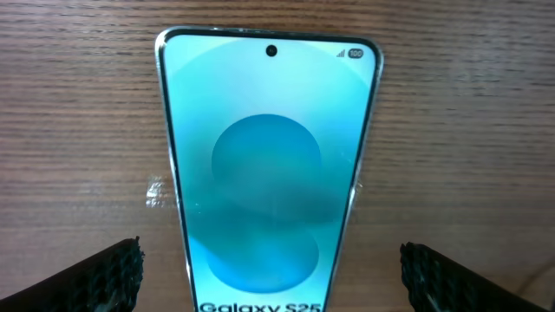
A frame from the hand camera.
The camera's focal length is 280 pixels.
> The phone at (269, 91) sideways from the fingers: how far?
Left by 0.002 m.
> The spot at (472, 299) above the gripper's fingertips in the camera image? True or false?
False.
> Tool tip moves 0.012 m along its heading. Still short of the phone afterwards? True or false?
True.
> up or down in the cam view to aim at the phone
Up.
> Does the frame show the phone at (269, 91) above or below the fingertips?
Above.
